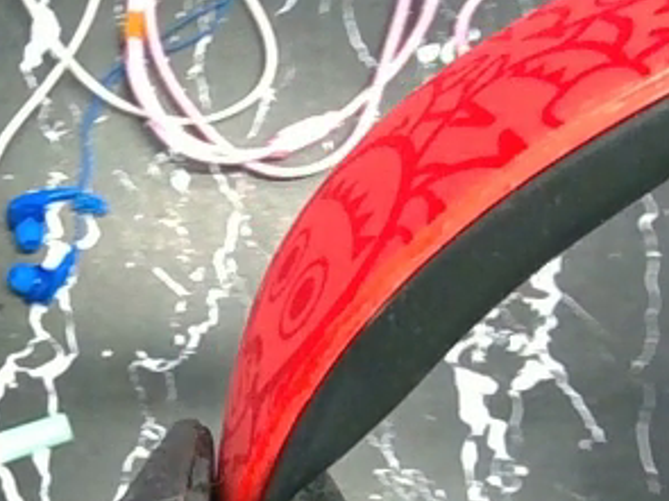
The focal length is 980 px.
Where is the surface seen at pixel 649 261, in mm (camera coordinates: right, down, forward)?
(152, 6, 491)

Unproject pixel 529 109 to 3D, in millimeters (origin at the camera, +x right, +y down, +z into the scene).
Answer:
(18, -13, 97)

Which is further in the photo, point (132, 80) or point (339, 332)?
point (132, 80)

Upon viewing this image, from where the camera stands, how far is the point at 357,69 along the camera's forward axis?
18.02 inches

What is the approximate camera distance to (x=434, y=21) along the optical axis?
0.470 m

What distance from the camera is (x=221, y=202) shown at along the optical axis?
0.434 meters

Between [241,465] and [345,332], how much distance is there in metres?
0.020

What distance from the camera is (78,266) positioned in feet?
1.360

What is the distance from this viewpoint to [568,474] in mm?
469

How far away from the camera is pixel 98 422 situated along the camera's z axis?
0.410 meters

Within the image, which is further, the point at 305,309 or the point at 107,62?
the point at 107,62

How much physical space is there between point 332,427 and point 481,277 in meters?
0.022

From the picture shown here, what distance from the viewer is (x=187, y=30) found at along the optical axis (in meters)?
0.438

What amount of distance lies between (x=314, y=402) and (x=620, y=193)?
0.121 feet

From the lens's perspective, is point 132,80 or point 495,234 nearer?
point 495,234

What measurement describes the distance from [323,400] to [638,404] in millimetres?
412

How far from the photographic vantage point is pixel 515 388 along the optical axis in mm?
465

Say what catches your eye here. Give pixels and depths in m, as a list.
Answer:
- small blue clip [30,227]: 0.399 m
